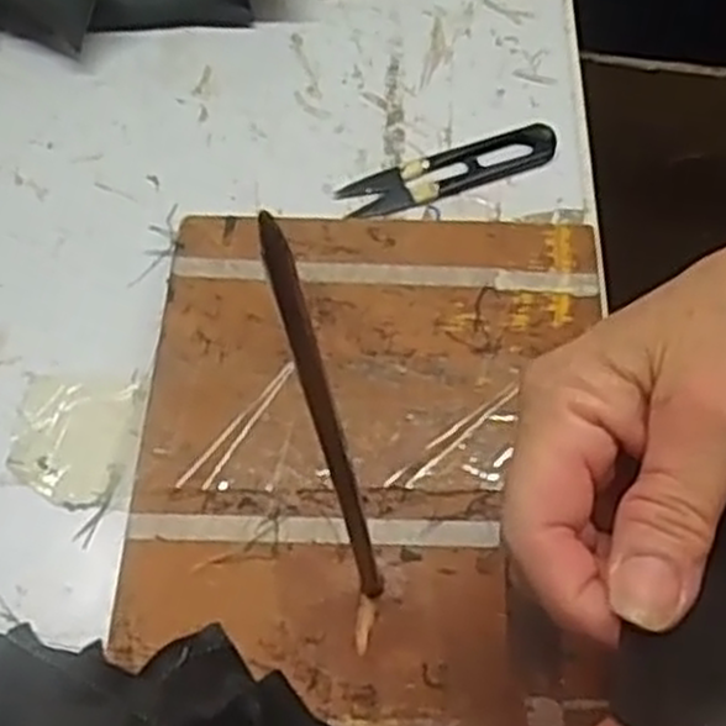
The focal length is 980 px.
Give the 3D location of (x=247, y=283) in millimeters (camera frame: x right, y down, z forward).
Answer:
(-47, -34, 404)

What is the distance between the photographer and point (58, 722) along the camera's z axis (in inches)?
12.80

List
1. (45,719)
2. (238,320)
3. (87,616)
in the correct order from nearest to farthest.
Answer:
1. (45,719)
2. (87,616)
3. (238,320)

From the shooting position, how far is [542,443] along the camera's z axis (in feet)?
0.767

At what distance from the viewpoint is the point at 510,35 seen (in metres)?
0.473

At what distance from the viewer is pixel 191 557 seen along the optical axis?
35.6 cm

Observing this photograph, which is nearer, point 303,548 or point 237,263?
point 303,548

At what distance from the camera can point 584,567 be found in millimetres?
229

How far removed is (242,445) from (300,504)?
0.033 m

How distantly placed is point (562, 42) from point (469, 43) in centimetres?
4.7

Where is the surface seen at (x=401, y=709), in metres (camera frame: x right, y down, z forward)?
(0.013, 0.112, 0.332)

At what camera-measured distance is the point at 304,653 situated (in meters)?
0.341

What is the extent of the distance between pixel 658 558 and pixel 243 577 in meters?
0.173

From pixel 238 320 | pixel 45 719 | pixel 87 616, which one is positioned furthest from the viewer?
pixel 238 320

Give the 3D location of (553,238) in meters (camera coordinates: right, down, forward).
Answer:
(0.082, -0.053, 0.410)

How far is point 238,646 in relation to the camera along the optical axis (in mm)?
343

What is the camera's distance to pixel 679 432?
224 mm

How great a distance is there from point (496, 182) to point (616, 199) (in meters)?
0.476

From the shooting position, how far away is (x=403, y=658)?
0.338m

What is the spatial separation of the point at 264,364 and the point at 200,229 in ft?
0.239

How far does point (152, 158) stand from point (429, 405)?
18.1 centimetres

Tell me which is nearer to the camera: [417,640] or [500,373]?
[417,640]

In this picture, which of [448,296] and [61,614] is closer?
[61,614]
